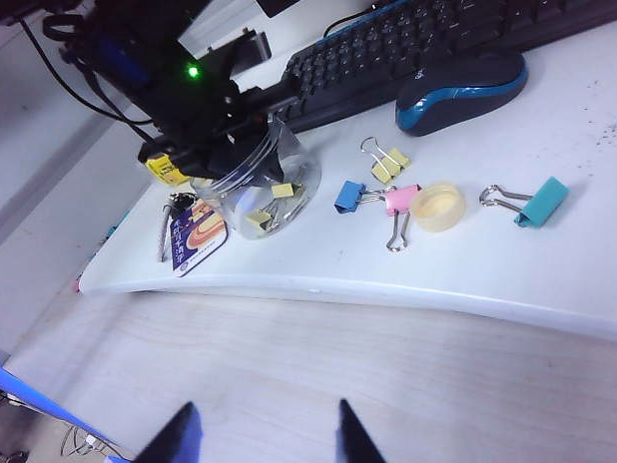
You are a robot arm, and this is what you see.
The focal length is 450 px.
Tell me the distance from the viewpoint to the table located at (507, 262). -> 23 centimeters
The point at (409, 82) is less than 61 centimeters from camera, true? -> yes
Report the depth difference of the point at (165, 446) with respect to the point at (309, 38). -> -64 centimeters
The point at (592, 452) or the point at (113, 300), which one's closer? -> the point at (592, 452)
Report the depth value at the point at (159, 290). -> 55 centimeters
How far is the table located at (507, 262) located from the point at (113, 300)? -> 59 centimeters
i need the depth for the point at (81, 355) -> 61 centimeters
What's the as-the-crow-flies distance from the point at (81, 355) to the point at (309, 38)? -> 57 centimeters
